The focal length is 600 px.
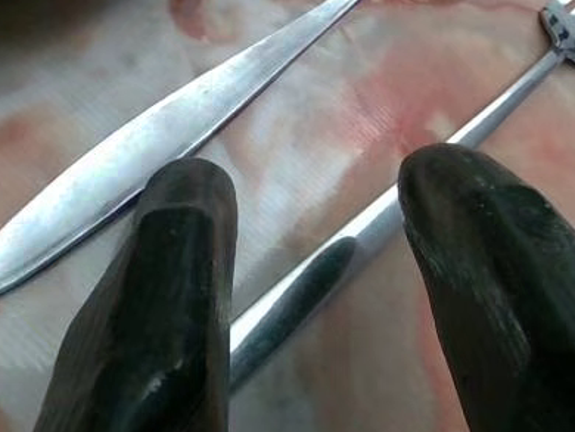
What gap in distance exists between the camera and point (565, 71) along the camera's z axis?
7.02 inches

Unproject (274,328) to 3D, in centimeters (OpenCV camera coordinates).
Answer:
(-0.3, 2.1, 11.4)

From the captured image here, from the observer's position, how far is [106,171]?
112mm

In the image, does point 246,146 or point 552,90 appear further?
point 552,90

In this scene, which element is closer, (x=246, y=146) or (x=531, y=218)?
(x=531, y=218)

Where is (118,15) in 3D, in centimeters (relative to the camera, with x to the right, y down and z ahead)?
(-3.7, -4.3, 12.5)

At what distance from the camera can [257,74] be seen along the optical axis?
0.438 feet

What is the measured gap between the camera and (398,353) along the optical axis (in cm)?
12.2

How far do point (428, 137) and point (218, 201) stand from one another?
0.223ft

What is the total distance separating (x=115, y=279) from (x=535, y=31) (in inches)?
6.01

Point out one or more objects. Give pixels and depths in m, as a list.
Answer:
- spoon (229,96): 0.129 m

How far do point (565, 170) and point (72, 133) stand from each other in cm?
12.6

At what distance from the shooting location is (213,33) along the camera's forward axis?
13.4 centimetres

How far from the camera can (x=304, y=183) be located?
128mm

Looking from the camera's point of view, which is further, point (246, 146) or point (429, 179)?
point (246, 146)

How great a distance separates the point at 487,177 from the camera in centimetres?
8.3

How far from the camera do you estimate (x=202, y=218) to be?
0.090 metres

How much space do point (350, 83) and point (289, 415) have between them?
0.078m
